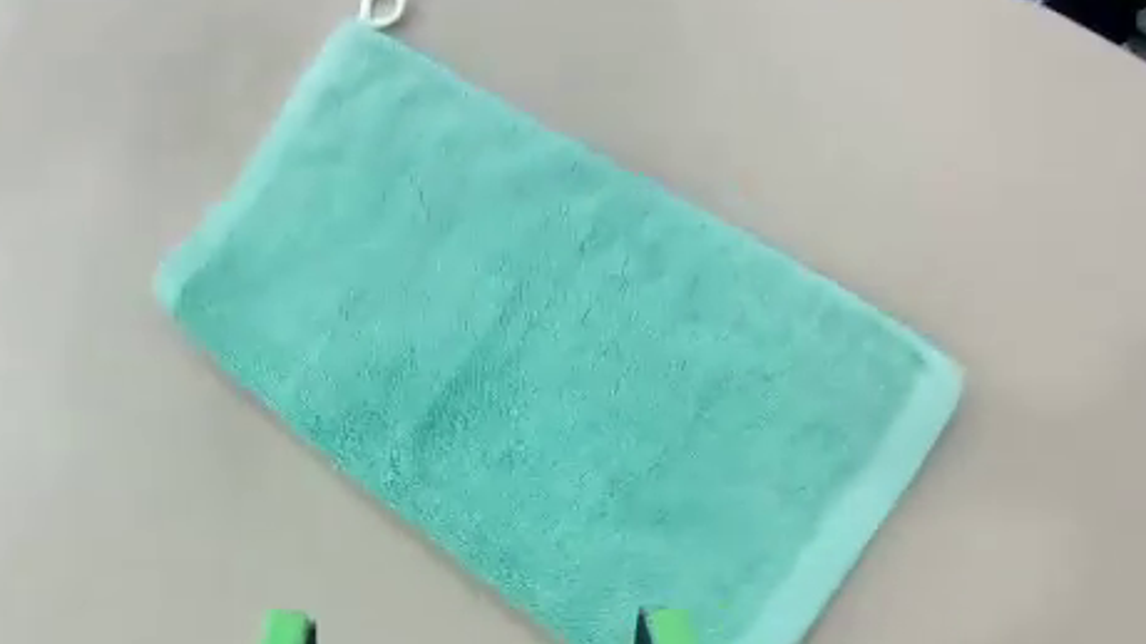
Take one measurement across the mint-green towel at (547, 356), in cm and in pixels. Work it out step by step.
Actual size: about 17.3 cm
Opposite edges: (427, 533), (661, 190)
Size in the image = sqrt((661 - 427)^2 + (533 - 190)^2) = 415 px
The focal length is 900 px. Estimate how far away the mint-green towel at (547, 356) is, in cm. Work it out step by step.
Depth = focal length * actual size / size in the image = 900 * 17.3 / 415 = 37.5 cm
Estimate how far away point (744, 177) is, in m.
0.35
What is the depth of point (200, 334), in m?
0.44
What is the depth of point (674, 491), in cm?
34.2
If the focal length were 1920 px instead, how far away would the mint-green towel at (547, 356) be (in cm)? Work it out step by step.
Depth = focal length * actual size / size in the image = 1920 * 17.3 / 415 = 80.0 cm
